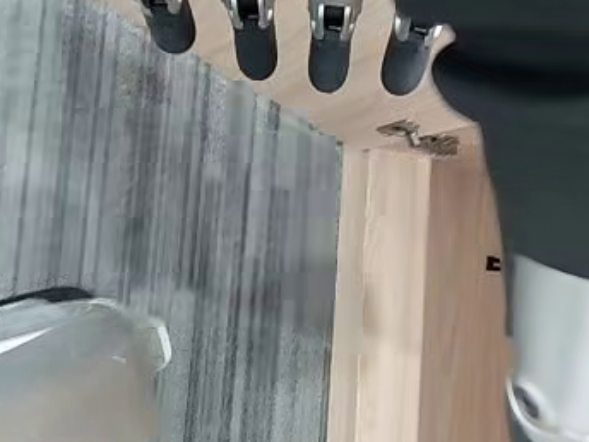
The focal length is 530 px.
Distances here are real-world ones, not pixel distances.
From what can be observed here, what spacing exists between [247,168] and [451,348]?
33.3 cm

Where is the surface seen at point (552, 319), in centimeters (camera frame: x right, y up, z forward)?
(3.1, -1.2, 6.5)

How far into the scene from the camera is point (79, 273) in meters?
0.54

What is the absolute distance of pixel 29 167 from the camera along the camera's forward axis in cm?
52.3

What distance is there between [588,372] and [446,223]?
2.027 ft

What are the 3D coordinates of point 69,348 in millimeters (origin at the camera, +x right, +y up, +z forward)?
(-88, -50, 210)

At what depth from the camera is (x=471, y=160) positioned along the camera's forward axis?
68.5 centimetres

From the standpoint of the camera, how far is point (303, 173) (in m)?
0.66

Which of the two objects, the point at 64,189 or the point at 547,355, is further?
the point at 64,189

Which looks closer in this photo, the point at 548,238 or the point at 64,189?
the point at 548,238

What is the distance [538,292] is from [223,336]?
568 millimetres

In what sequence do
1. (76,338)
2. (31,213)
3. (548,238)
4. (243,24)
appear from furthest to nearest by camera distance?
(31,213) → (76,338) → (243,24) → (548,238)

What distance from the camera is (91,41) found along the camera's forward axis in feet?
1.82

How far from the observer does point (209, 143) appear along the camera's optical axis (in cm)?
60.8

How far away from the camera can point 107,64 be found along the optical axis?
561 mm

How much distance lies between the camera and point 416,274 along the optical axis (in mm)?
647

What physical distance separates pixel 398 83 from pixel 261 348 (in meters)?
0.51

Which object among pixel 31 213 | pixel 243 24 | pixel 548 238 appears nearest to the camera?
pixel 548 238

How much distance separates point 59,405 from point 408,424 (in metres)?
0.54

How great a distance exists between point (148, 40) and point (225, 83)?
0.09 meters

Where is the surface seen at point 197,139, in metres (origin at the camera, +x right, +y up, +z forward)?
(-0.110, 0.092, 0.602)

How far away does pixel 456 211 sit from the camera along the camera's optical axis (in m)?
0.67

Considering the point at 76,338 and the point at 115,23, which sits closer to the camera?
the point at 76,338
